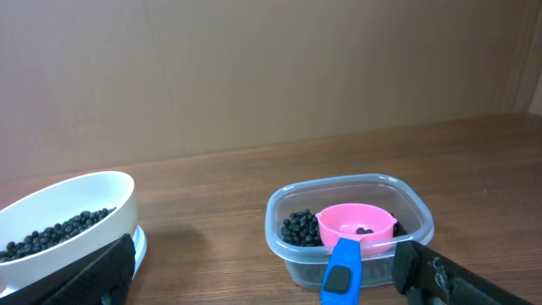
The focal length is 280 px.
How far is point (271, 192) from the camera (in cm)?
45.9
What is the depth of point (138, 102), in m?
0.601
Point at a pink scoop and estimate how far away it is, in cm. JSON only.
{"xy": [345, 217], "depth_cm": 30.8}
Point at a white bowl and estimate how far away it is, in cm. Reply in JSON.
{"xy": [91, 191], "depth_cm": 38.7}
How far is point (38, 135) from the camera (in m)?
0.636
